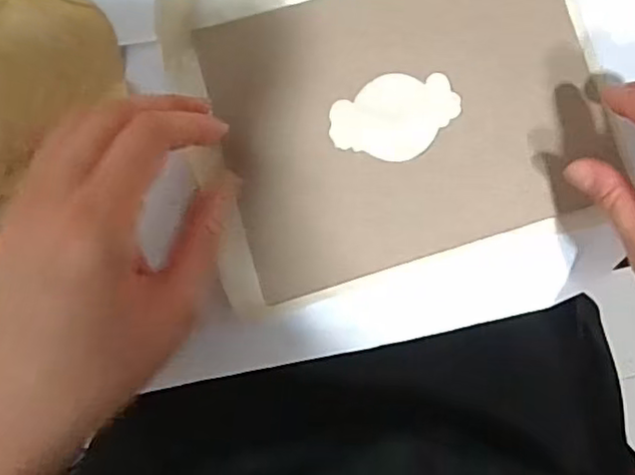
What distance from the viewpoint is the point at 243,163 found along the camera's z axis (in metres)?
0.339

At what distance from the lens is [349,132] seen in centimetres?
33.7

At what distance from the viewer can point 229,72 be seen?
1.120ft

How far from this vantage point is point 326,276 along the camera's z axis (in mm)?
336

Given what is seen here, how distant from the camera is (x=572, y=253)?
32.8 centimetres

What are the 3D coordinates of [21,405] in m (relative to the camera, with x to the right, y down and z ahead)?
(-0.098, 0.055, 0.242)

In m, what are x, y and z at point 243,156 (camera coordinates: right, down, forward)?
(-0.037, -0.044, 0.339)

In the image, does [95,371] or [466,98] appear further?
[466,98]

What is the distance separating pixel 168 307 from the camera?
0.866 ft

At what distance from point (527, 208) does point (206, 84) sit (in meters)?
0.183

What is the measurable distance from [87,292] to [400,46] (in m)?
0.200

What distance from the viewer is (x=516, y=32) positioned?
1.084 feet

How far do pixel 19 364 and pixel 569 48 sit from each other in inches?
11.53

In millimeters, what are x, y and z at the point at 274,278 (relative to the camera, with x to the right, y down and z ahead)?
(-20, 19, 337)

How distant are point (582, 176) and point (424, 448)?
180 millimetres

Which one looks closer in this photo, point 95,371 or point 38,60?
point 95,371

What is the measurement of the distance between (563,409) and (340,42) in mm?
285

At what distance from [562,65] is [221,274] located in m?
0.212

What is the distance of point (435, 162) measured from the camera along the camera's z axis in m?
0.334

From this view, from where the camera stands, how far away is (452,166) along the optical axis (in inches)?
13.09

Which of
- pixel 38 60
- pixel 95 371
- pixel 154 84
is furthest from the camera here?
pixel 154 84

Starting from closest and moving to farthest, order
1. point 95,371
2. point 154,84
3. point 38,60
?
point 95,371 → point 38,60 → point 154,84

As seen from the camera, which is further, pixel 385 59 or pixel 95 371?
pixel 385 59
